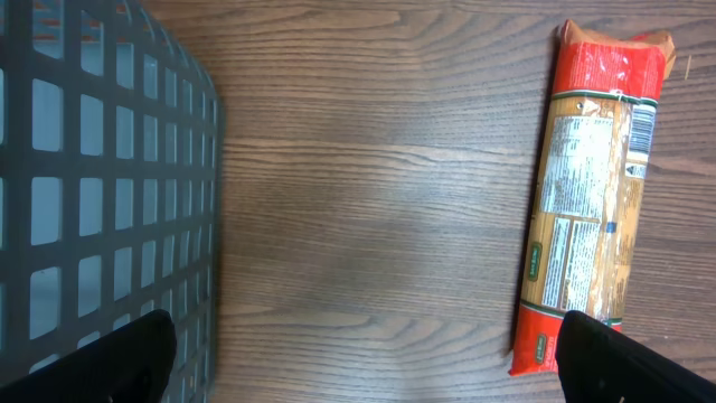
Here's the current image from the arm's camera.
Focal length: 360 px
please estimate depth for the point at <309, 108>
roughly 347 millimetres
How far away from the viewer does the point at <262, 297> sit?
roughly 361 millimetres
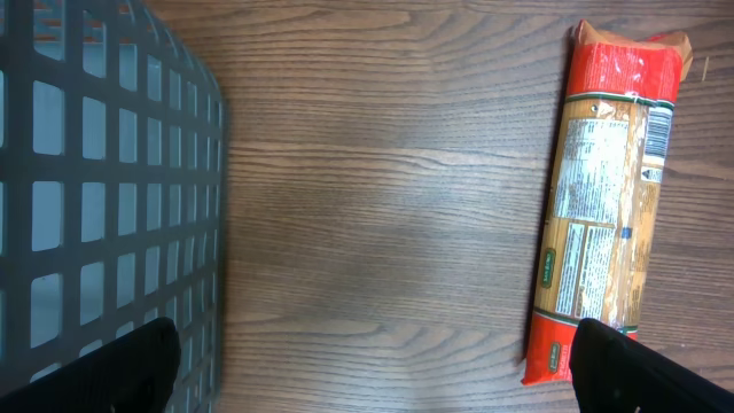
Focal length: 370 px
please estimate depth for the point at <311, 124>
roughly 348 millimetres
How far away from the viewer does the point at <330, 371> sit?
roughly 358 millimetres
